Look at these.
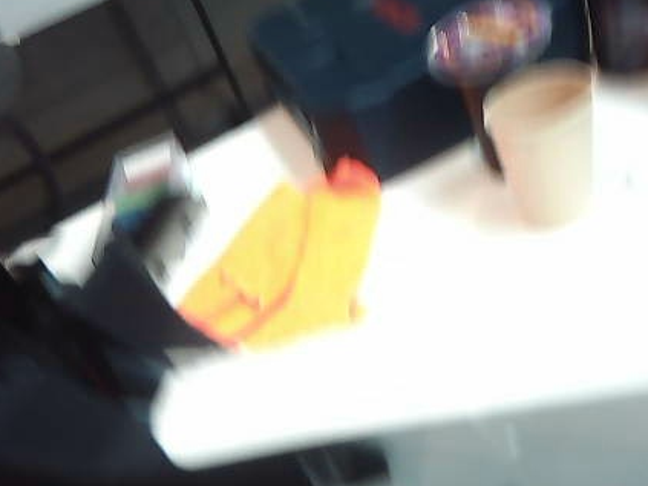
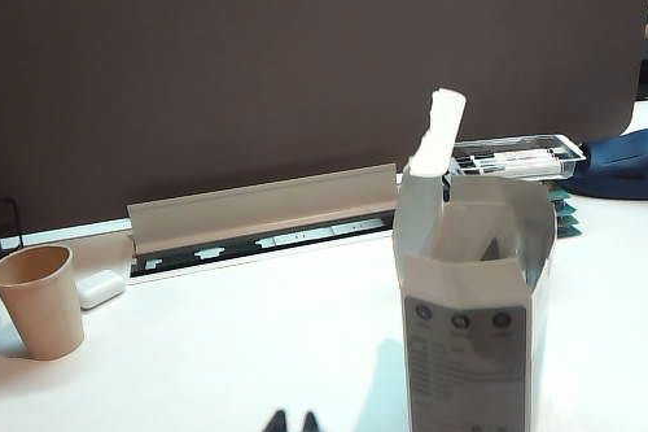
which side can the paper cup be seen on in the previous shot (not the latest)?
Right.
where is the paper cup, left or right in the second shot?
Left.
